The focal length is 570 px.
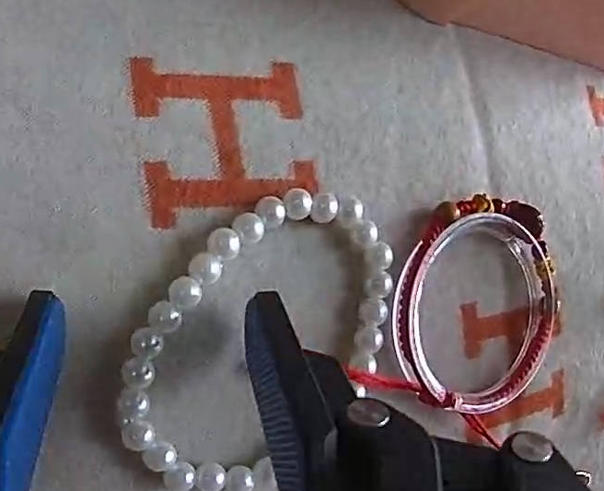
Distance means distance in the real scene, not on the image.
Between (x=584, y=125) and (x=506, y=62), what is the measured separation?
4.4 cm

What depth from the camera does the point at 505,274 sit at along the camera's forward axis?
0.175 meters

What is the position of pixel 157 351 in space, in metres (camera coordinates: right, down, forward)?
(-0.033, 0.026, 0.132)

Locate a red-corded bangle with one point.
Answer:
(485, 217)

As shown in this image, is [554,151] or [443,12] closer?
[443,12]

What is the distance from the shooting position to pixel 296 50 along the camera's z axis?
154mm

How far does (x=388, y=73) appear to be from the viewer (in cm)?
16.5

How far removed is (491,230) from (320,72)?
0.072m

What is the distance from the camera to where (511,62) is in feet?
0.615

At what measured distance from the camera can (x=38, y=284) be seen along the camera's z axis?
0.405ft

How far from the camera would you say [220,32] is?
0.480 ft

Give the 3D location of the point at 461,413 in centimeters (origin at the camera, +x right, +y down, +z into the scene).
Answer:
(4.9, 5.0, 15.9)

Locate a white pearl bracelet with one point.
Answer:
[183, 286]

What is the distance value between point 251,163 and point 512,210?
0.084 m

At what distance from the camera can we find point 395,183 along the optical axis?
0.533 ft

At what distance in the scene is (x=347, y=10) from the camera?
0.534 feet

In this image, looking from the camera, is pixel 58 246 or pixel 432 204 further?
pixel 432 204

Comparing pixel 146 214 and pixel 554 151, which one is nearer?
pixel 146 214

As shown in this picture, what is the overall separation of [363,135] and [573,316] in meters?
0.104
